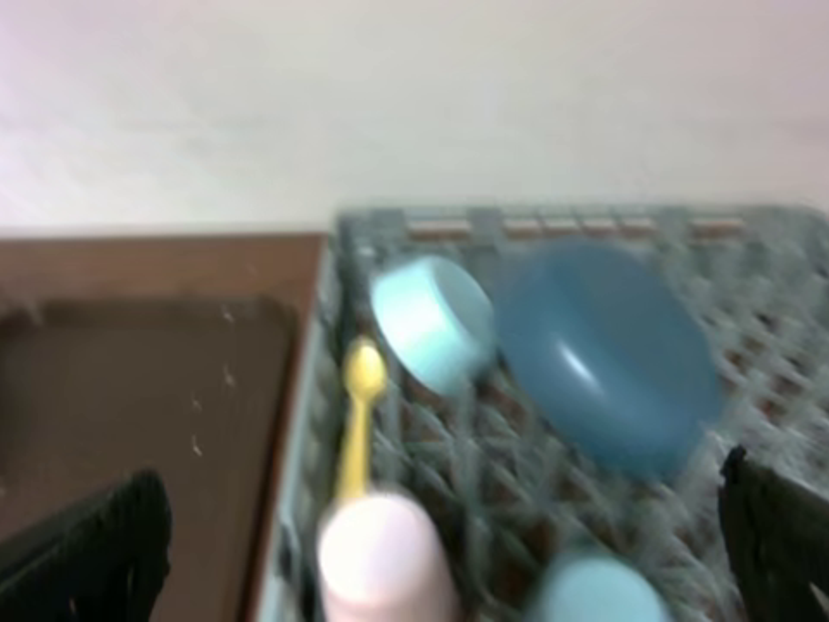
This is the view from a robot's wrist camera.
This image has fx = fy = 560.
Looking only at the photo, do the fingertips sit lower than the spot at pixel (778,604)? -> no
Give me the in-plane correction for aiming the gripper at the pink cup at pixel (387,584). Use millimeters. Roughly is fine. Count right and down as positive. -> [-21, 146]
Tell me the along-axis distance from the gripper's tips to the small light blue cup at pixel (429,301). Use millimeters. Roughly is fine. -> 312
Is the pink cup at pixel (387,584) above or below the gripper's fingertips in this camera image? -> below
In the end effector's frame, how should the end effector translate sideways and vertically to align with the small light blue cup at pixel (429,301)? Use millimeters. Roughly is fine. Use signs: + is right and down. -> [-5, 99]
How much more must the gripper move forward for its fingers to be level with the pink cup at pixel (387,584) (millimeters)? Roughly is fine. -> 105
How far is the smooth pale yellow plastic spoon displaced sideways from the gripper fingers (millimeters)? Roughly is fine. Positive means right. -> -62
